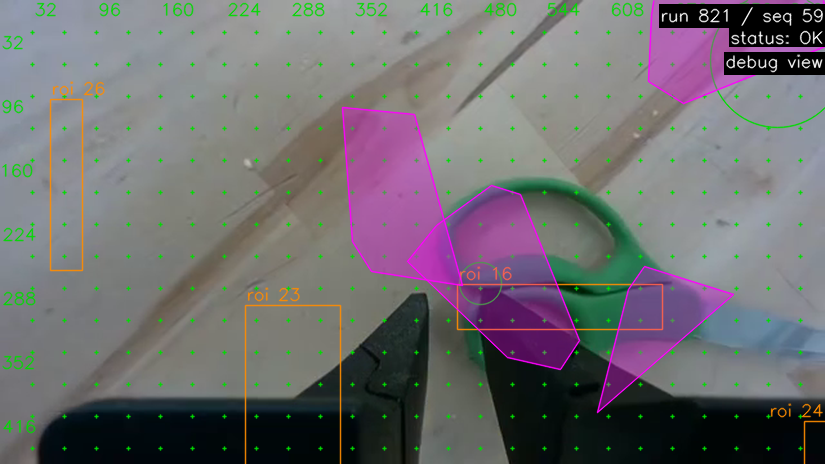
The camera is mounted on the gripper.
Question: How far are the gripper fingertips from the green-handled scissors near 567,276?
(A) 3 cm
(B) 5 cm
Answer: (A) 3 cm

